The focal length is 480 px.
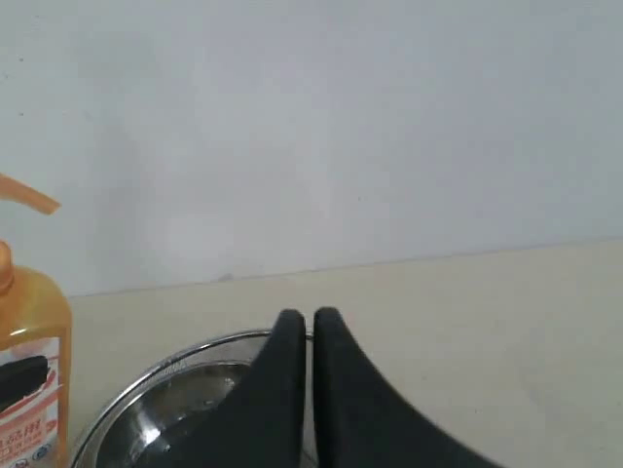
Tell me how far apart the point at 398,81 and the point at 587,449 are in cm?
41.3

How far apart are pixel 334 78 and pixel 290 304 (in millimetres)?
289

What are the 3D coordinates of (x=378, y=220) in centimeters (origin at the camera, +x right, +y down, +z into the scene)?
(9.4, 1.0, 65.6)

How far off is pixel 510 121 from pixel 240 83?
334 mm

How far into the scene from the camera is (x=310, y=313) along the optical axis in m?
0.591

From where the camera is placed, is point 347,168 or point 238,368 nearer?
point 238,368

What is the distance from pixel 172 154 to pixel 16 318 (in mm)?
370

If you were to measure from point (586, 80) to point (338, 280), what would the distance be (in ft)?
1.272

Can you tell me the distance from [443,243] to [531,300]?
0.486 ft

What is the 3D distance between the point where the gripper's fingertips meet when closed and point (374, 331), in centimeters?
43.4

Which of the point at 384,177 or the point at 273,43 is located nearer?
the point at 273,43

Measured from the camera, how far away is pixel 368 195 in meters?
0.642

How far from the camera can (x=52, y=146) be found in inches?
25.67

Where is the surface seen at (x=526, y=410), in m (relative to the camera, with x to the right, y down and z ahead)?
(0.177, 0.162, 0.397)

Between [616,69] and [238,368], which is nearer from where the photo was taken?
[238,368]

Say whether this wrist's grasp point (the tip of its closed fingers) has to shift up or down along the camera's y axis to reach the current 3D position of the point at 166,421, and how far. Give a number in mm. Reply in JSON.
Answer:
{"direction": "down", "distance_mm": 132}

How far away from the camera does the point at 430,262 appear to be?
2.179ft

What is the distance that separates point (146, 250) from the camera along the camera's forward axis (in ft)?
2.312

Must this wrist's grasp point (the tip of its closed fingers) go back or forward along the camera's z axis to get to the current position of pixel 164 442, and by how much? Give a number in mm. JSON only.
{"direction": "forward", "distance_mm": 251}

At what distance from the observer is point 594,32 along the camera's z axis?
542mm

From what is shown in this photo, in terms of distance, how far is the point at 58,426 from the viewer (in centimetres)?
35.8

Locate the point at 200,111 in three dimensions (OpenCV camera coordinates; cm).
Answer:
(-14.0, -13.0, 61.5)

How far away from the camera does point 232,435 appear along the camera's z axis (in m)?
0.066

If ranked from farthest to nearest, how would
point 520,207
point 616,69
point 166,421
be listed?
point 520,207, point 616,69, point 166,421

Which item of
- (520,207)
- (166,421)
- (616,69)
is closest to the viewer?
(166,421)

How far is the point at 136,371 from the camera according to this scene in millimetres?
537

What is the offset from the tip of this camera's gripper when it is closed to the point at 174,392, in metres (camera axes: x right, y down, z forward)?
(-0.109, 0.113, 0.272)
